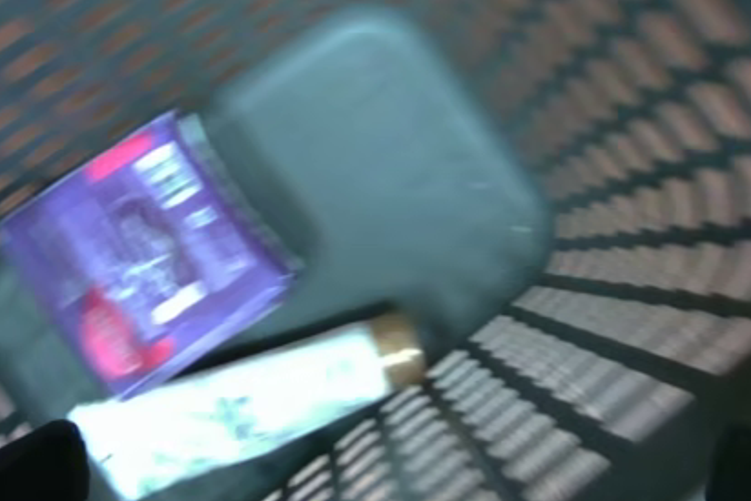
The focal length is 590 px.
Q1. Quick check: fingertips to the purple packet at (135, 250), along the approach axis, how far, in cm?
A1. 23.4 cm

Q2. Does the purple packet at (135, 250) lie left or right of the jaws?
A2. left

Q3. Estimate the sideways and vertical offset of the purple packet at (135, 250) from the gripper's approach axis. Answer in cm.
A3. left 14.5 cm, down 8.0 cm

